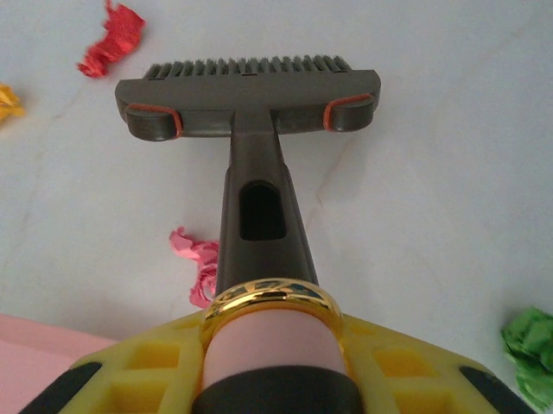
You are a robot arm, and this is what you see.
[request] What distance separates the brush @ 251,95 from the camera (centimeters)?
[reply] Somewhere near 16.2 centimeters.
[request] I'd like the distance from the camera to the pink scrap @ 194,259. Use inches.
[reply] It's roughly 10.1 inches from the lens.
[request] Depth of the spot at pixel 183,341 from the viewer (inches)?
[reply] The depth is 2.8 inches.
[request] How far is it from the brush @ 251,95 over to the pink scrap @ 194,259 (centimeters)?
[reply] That's roughly 14.1 centimeters.
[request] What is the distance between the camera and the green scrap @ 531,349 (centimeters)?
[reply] 18.8 centimeters, roughly.
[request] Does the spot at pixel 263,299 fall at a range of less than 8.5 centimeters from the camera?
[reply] yes
